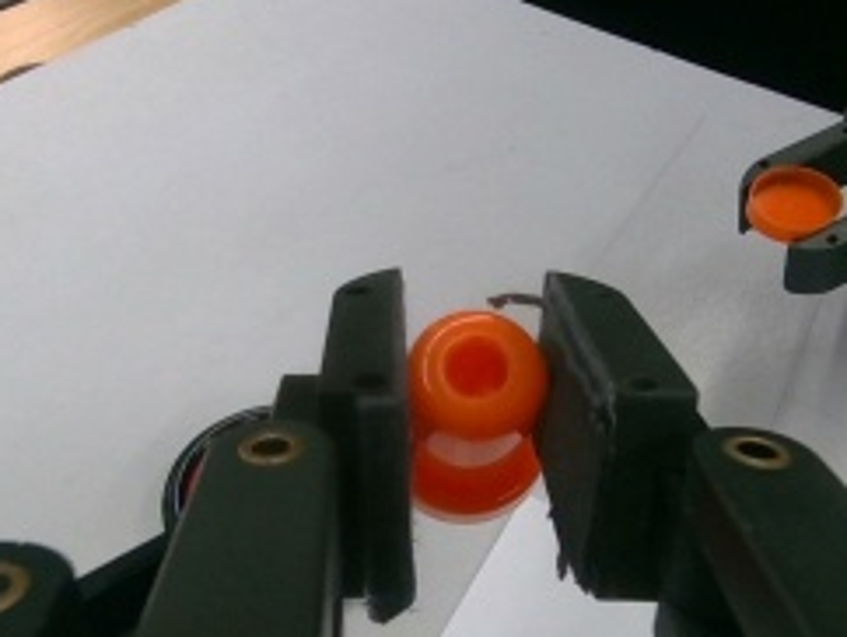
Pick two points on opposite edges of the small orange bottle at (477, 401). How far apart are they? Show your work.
Actual size: about 3.0 cm
Edge pixels: (477, 313), (477, 519)
Size in pixels = 519 - 313 = 206 px
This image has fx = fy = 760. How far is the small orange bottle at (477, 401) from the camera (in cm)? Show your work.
Depth = focal length * actual size / size in pixels = 760 * 3.0 / 206 = 11.1 cm
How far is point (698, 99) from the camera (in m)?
0.439
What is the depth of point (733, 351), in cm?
30.8
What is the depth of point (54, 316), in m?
0.280
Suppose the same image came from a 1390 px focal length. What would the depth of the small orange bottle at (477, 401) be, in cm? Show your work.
Depth = focal length * actual size / size in pixels = 1390 * 3.0 / 206 = 20.2 cm
